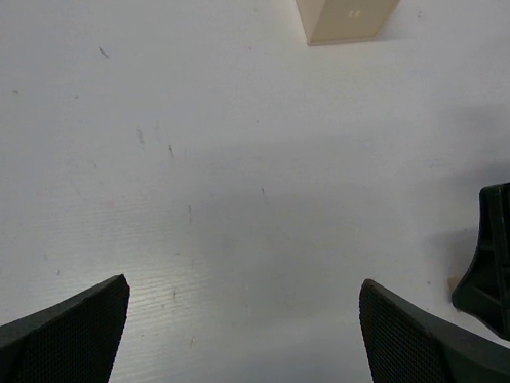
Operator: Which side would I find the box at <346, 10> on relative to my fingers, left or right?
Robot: right
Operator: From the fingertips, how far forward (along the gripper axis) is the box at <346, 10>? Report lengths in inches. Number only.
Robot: 11.7
